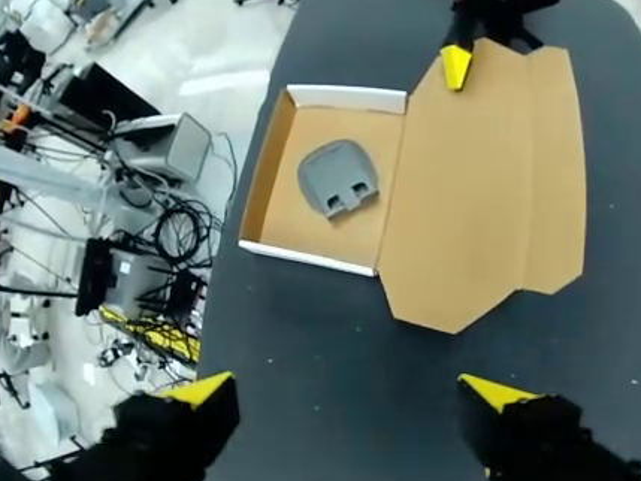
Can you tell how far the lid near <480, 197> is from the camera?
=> 187 mm
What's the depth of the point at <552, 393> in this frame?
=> 247 mm
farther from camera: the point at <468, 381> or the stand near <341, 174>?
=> The stand near <341, 174>
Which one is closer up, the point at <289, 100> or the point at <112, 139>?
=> The point at <289, 100>
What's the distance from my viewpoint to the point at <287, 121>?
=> 367 mm
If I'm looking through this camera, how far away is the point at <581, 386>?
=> 237 mm
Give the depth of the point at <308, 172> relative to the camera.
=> 340 mm
